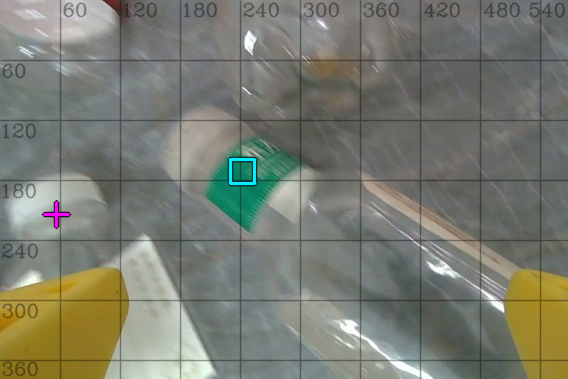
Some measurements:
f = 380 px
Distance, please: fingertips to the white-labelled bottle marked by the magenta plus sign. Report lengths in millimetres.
162

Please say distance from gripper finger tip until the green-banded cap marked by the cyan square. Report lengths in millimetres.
70

